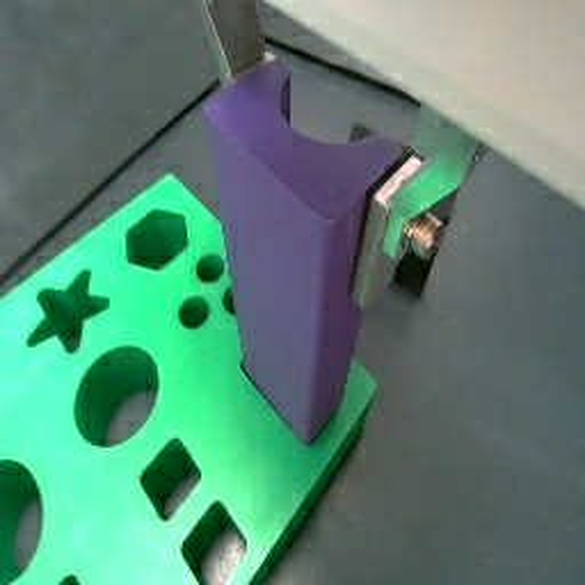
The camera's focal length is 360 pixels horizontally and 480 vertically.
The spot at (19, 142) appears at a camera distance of 335 mm.
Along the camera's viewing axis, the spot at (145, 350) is 241 mm out.
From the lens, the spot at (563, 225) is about 368 mm away.
